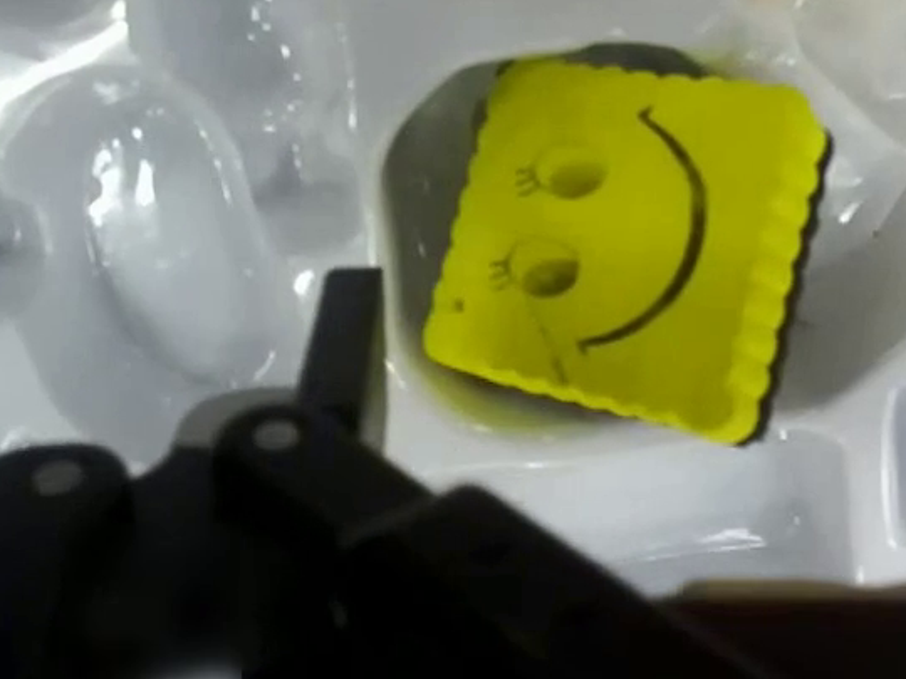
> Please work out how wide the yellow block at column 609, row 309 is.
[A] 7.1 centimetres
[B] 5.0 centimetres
[B] 5.0 centimetres
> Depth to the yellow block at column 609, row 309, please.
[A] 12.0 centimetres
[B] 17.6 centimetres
[B] 17.6 centimetres
